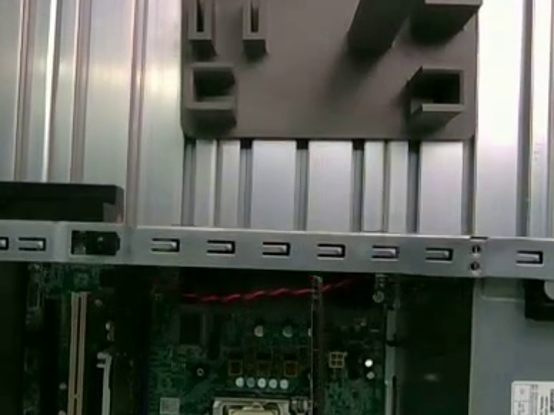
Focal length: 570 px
The distance between the lens and the point at x=226, y=368 is 37 centimeters.
The real-world distance between the point at x=164, y=305 and the point at x=203, y=408 is approximately 7 centimeters.
The point at x=203, y=408 sits 37 centimeters from the camera.
The point at x=543, y=164 lies at a distance from the point at x=226, y=368 of about 26 centimeters.
